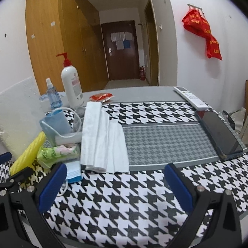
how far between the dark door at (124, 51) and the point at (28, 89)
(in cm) 371.2 cm
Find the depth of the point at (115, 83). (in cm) 340.7 cm
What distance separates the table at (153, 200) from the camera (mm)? 126 mm
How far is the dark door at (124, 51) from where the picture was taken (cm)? 319.6 cm
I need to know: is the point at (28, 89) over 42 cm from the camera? No
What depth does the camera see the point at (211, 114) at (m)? 0.262 m
